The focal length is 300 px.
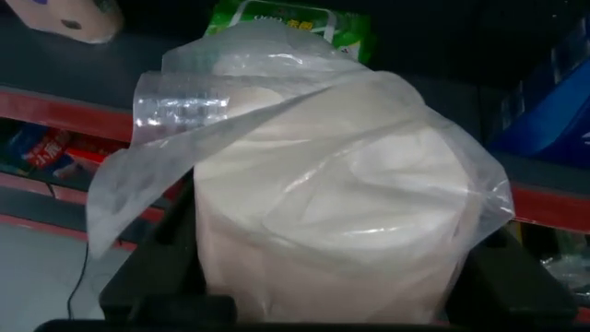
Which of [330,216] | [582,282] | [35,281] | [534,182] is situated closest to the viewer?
[330,216]

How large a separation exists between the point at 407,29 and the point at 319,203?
39.7 cm

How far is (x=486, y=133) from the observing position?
0.360 m

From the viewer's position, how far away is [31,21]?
456 mm

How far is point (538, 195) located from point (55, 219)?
53.29 inches

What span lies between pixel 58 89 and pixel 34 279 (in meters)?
1.163

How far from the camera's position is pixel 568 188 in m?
0.321

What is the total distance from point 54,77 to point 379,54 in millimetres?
450

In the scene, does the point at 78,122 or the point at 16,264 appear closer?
the point at 78,122

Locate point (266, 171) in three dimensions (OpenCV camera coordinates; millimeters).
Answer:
(-6, 2, 78)

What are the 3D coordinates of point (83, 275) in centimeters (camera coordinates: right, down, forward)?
(-80.5, 43.3, 117.4)

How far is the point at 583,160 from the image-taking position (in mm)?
319

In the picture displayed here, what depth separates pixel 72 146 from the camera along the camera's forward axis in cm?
72.1

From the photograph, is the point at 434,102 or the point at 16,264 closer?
the point at 434,102

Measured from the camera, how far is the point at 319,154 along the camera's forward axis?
0.079 metres

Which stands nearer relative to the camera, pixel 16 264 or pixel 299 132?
pixel 299 132

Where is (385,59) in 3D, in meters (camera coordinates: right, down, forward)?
(0.131, -0.144, 0.420)

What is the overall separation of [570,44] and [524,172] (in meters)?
0.138

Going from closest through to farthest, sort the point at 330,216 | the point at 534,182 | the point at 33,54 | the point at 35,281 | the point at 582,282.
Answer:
1. the point at 330,216
2. the point at 534,182
3. the point at 33,54
4. the point at 582,282
5. the point at 35,281

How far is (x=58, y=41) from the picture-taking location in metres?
0.463

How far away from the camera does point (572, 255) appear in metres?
0.642

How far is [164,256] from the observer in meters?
0.078

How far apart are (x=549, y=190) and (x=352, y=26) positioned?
0.930 feet
